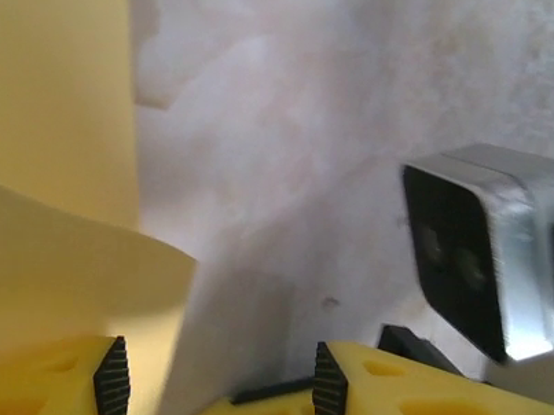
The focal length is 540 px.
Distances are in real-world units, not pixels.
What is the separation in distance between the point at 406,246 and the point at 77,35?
0.174 m

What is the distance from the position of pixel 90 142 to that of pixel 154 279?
0.037 m

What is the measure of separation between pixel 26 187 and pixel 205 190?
0.146 feet

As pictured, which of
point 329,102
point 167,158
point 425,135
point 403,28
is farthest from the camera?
point 425,135

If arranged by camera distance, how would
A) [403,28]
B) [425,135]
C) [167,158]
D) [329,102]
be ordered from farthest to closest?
1. [425,135]
2. [403,28]
3. [329,102]
4. [167,158]

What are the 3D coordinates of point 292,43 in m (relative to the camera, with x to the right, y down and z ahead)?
(0.004, -0.041, 0.135)

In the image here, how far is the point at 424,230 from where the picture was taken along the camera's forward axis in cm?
14.7

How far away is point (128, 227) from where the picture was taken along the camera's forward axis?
4.28 inches

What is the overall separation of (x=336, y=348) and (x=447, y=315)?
0.067 m

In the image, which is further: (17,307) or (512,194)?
(512,194)

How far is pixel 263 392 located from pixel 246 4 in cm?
10.4

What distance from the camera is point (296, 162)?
5.94 inches

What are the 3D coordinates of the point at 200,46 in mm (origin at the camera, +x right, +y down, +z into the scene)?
(-16, -34, 111)

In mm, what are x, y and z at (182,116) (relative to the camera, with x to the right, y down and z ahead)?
(-20, -19, 112)

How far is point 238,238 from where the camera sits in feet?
0.456

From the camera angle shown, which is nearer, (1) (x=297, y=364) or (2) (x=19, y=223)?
(2) (x=19, y=223)

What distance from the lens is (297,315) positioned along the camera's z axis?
0.174m

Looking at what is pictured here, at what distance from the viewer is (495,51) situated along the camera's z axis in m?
0.258

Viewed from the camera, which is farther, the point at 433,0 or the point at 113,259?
the point at 433,0

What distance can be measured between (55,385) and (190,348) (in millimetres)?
65

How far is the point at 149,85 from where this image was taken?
0.103 metres

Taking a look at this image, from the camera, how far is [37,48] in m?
0.082

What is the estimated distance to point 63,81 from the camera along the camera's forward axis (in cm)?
8.8
